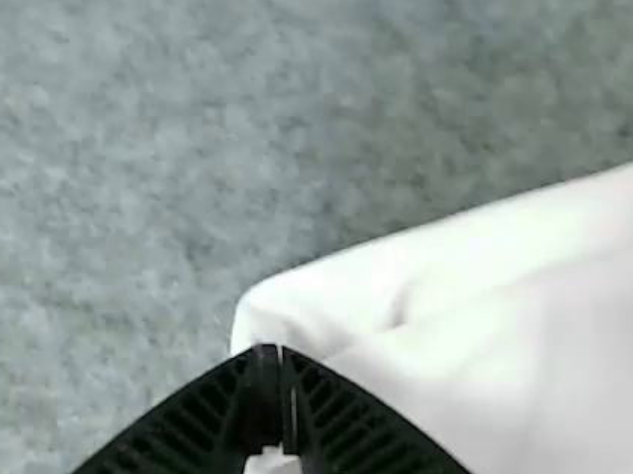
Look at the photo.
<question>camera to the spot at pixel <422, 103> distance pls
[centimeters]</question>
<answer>about 14.5 cm</answer>
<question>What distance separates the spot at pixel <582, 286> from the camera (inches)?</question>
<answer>about 5.9 in</answer>
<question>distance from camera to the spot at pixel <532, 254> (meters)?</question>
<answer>about 0.149 m</answer>
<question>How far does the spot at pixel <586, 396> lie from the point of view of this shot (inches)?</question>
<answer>about 6.1 in</answer>
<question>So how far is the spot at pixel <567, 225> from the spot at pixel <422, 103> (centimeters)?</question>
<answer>about 4.1 cm</answer>
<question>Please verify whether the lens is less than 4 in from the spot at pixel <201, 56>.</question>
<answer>no</answer>
